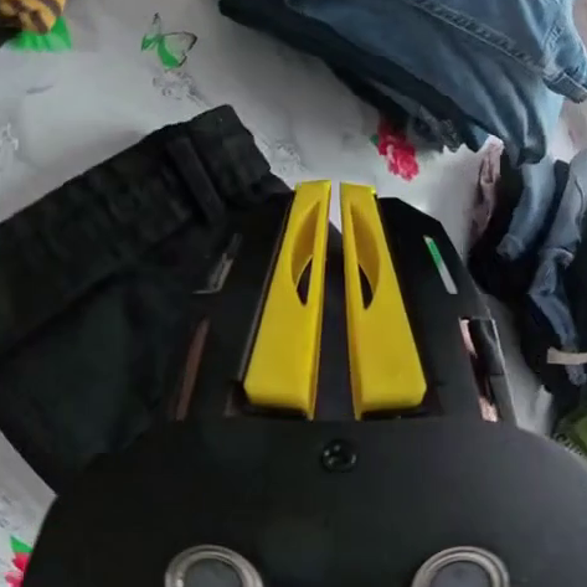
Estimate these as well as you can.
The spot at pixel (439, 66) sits 25 cm from the camera.
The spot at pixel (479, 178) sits 56 cm from the camera.
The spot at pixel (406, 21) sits 21 cm from the camera.
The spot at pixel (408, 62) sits 26 cm from the camera.
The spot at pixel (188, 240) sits 23 cm from the camera.
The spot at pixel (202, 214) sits 23 cm from the camera.
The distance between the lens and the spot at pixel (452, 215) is 50 cm.
